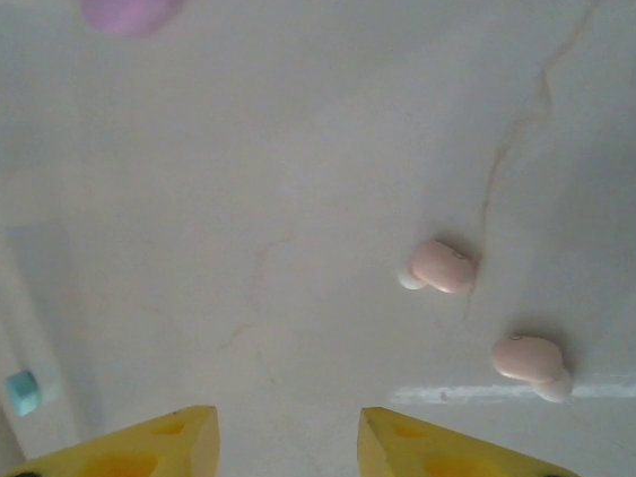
Quick check: the small pale pink earbud at 438,267 wider than 10 mm? Yes or no?
Answer: Yes.
Estimate how far from the lens the small pale pink earbud at 438,267 is. No need to be exact.
Answer: 163 mm.
